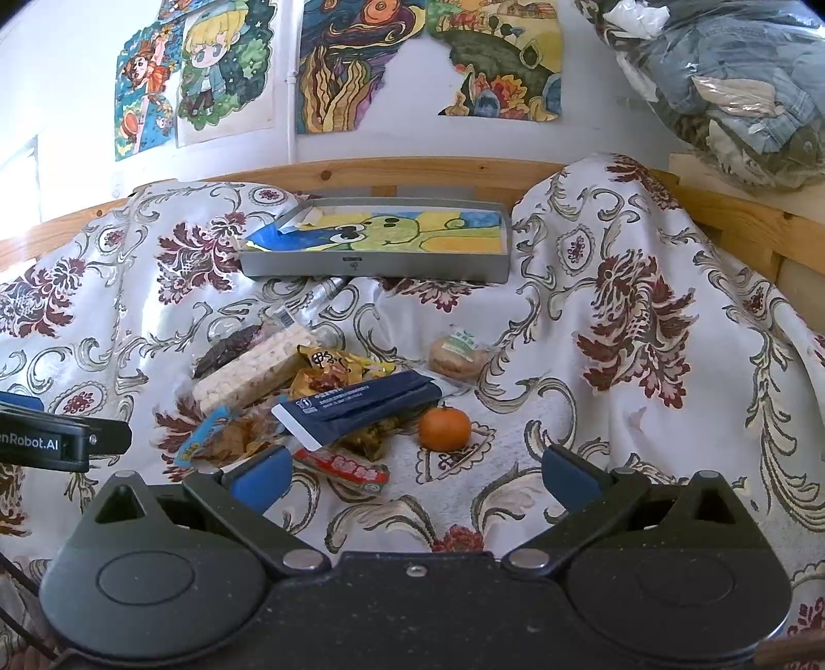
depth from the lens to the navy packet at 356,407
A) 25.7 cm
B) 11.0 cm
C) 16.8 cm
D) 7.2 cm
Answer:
A
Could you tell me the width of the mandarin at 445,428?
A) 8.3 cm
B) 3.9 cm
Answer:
B
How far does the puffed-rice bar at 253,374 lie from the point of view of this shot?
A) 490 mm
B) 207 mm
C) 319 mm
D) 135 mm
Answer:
C
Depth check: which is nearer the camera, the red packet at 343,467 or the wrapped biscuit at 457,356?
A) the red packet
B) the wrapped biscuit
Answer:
A
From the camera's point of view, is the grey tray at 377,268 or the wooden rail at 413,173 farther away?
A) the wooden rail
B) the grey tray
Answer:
A
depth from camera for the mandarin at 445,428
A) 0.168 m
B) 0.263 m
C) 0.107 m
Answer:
B
